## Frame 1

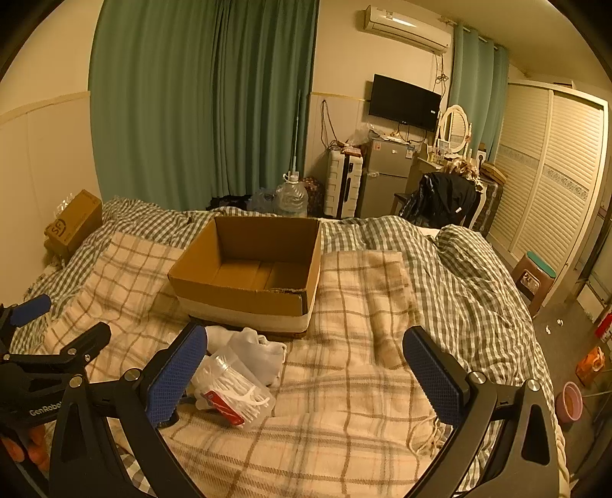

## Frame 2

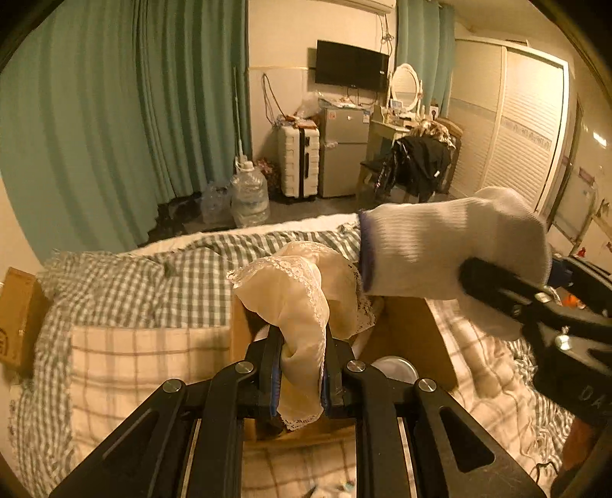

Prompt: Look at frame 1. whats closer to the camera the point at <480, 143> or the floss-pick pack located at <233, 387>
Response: The floss-pick pack located at <233, 387>.

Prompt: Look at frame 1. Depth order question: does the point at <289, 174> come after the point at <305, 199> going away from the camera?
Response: Yes.

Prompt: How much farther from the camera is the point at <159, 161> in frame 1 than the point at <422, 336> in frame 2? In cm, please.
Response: 93 centimeters.

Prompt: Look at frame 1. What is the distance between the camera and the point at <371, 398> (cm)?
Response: 25 centimeters.

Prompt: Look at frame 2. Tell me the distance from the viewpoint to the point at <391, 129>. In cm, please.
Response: 165 centimeters.

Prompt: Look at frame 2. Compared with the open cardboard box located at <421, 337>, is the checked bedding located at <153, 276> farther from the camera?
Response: Yes.

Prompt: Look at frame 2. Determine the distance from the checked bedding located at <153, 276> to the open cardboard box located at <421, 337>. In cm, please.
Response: 45 centimeters.

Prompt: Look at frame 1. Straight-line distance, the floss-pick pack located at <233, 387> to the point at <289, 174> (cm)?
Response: 229 centimeters.

